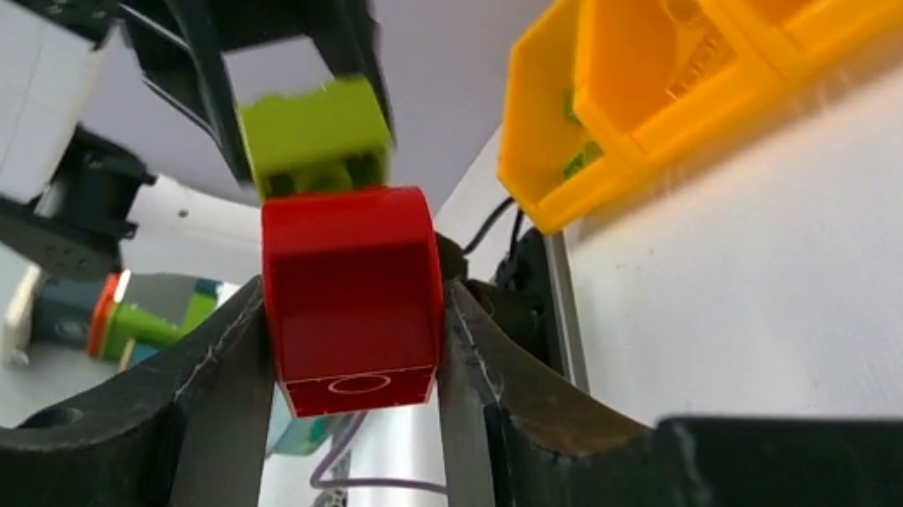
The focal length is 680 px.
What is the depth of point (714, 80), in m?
0.392
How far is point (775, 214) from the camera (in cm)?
37.8
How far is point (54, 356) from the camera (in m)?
2.655
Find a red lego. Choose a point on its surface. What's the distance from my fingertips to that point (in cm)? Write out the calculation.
Where the fingertips would meet: at (358, 291), depth: about 14.9 cm
Red lego: at (353, 280), depth: about 12.4 cm
Forward = object depth - fingertip depth = 12.4 - 14.9 = -2.5 cm
Right of the fingertips: about 0.0 cm
Down from the fingertips: about -0.5 cm
Distance = sqrt(forward^2 + right^2 + down^2) = sqrt((-2.5)^2 + 0.0^2 + (-0.5)^2) = 2.5 cm
